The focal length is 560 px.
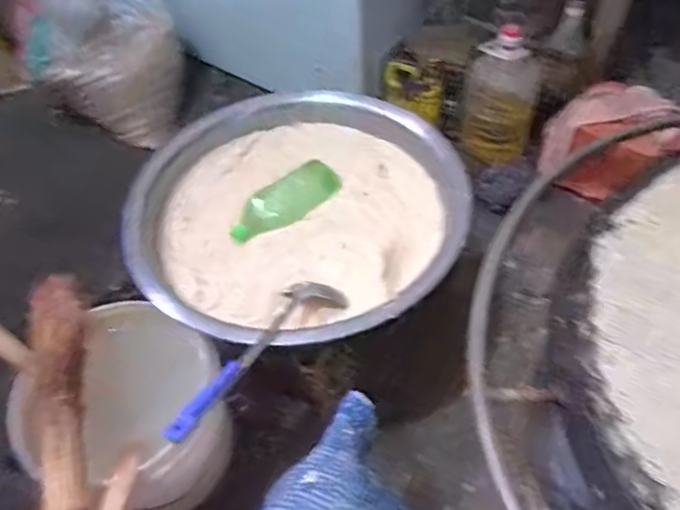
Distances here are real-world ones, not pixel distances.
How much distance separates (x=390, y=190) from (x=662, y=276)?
479 millimetres

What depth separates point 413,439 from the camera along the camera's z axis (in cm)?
102.5

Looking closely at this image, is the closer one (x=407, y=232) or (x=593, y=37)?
(x=407, y=232)

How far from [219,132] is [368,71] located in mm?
576

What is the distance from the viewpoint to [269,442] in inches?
36.63

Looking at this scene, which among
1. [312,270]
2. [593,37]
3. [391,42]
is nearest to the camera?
[312,270]

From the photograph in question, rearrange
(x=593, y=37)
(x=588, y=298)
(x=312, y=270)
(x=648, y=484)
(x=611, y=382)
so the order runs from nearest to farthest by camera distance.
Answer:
(x=648, y=484) < (x=611, y=382) < (x=588, y=298) < (x=312, y=270) < (x=593, y=37)

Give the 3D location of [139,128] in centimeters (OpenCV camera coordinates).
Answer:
(-56.6, -35.6, 157.6)

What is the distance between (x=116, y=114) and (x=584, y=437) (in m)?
1.42

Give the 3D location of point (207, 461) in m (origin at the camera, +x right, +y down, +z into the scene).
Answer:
(-0.184, 0.286, 0.775)

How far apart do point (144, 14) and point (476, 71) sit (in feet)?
3.08

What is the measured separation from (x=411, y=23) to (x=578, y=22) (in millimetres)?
390

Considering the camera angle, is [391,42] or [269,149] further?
[391,42]

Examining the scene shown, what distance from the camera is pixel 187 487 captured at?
0.77 meters

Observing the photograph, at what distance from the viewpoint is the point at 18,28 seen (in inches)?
61.18

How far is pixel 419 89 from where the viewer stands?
1.38m

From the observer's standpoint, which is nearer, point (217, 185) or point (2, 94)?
point (217, 185)

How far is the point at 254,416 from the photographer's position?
913 millimetres

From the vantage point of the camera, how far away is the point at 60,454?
2.069 ft

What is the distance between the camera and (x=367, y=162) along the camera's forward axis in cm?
101.0

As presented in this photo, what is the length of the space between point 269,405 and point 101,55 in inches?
42.18

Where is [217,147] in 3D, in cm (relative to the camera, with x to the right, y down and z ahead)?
(-22.3, -19.6, 101.8)

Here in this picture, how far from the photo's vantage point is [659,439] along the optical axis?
48.8 centimetres
